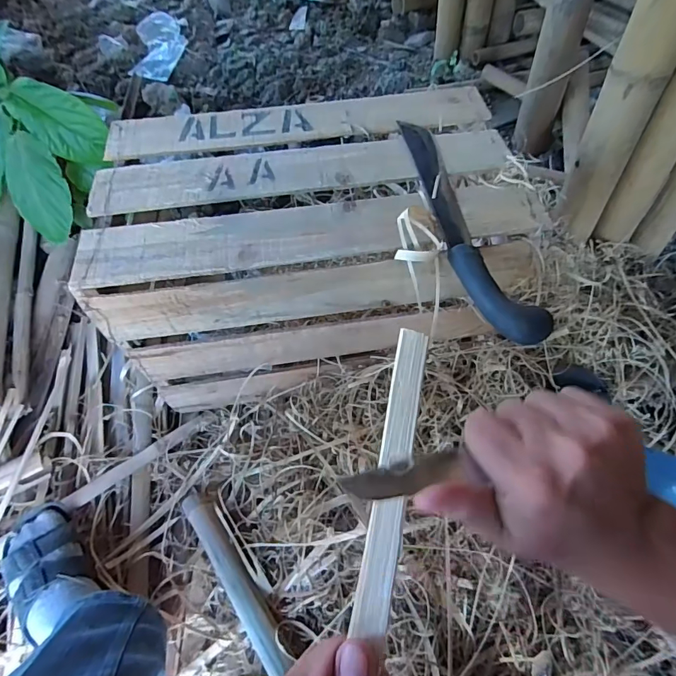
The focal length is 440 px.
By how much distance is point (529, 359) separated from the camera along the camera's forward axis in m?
0.676

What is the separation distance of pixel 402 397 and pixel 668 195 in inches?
34.59

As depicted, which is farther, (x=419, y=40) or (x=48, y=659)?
(x=419, y=40)

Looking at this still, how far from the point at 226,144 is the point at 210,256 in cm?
22.8

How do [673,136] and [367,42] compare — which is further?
[367,42]

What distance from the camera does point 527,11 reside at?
133.6cm

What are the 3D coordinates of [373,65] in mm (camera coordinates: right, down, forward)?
(117, -897, 1432)

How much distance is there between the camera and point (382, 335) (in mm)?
656

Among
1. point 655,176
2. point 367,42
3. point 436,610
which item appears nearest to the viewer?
point 436,610

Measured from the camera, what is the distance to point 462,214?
0.551 meters

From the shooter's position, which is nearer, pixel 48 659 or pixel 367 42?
pixel 48 659

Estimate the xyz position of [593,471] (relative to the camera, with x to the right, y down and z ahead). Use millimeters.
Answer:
(121, 63, 206)

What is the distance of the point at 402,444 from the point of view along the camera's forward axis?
8.88 inches

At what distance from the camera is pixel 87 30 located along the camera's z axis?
156.7 cm

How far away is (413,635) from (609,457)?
500mm

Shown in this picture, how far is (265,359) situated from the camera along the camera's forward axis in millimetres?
681

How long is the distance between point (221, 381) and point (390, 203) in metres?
0.406

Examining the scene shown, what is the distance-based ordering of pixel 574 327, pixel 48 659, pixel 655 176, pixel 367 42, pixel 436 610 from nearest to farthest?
pixel 48 659 < pixel 436 610 < pixel 574 327 < pixel 655 176 < pixel 367 42

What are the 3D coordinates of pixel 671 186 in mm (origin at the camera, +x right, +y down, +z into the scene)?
(613, -279, 800)

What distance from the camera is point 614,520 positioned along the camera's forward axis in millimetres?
222

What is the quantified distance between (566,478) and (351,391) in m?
0.506

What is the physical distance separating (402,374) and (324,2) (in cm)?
191.0

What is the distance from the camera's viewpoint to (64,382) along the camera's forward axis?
85.4cm
